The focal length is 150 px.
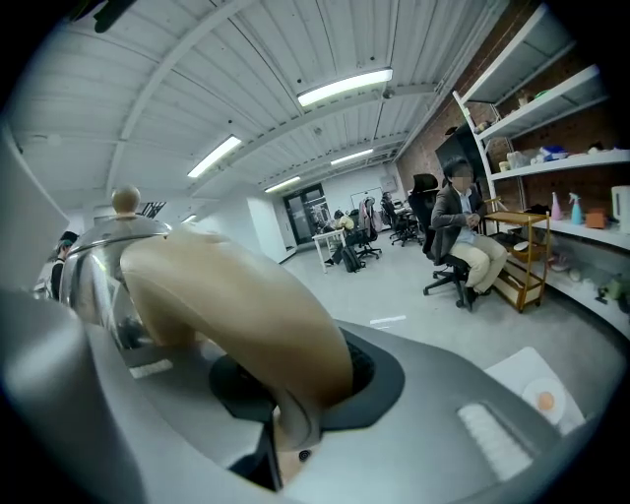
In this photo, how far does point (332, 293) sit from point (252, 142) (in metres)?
3.019

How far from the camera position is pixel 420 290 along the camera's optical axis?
1.367 meters

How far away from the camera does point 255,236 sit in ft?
13.813

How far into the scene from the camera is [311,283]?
2.578 meters

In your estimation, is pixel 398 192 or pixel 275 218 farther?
pixel 275 218

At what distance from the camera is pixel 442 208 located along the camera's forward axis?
0.890 m

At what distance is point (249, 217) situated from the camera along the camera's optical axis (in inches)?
162.74

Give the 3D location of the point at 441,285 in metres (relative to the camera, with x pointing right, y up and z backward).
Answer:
(1.393, -0.402, -1.287)

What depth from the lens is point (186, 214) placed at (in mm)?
4228

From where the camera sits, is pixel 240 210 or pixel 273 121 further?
pixel 240 210

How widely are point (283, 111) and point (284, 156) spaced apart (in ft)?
5.083

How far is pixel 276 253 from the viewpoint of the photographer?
15.852 ft

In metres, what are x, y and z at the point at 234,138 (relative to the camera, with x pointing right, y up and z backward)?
(-1.059, 1.514, -1.634)

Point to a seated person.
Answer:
(463, 236)

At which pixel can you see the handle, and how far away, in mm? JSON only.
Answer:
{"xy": [227, 294], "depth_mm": 71}

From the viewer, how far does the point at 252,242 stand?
14.038ft

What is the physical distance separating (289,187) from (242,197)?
5.091ft

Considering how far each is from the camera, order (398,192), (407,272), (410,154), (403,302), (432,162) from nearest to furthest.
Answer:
(403,302) → (407,272) → (432,162) → (410,154) → (398,192)

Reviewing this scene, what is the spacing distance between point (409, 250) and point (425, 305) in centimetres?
184.5
